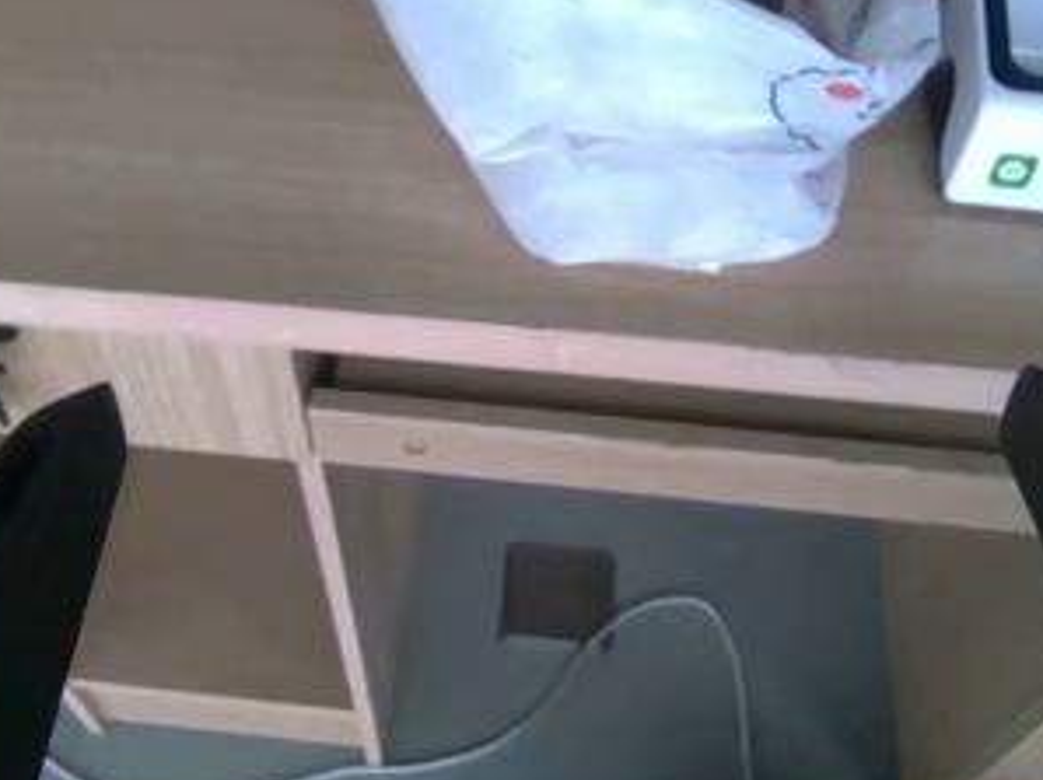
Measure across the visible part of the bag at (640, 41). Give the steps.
Physical size ≈ 22.8 cm
Opposite edges: (393, 41), (939, 41)
Size in pixels = 939 − 393 = 546 px
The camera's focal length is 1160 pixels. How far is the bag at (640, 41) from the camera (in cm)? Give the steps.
Depth = focal length × physical size / size in pixels = 1160 × 22.8 / 546 = 48.4 cm
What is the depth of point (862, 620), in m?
1.191
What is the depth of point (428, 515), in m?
1.261
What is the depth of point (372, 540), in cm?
87.6
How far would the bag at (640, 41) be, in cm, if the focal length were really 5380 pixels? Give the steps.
Depth = focal length × physical size / size in pixels = 5380 × 22.8 / 546 = 224.7 cm
